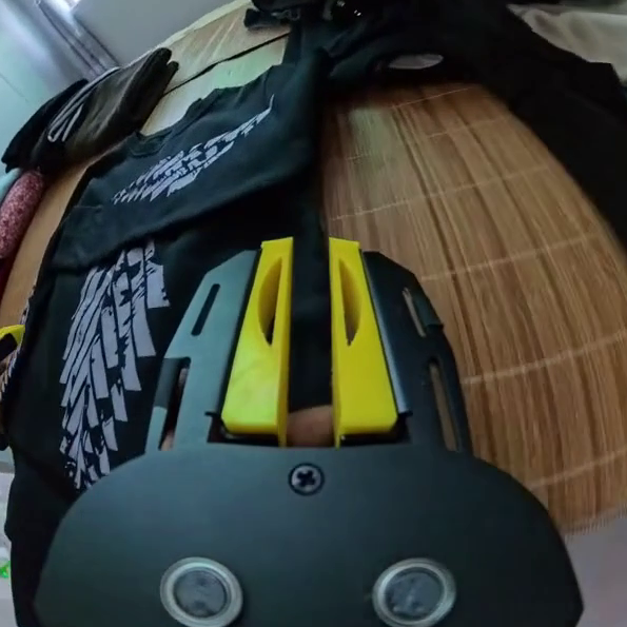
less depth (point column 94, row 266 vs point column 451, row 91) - point column 451, row 91
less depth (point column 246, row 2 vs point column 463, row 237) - point column 463, row 237
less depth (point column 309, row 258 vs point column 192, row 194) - point column 309, row 258
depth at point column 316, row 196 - 25.3 cm
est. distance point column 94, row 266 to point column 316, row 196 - 34.0 cm
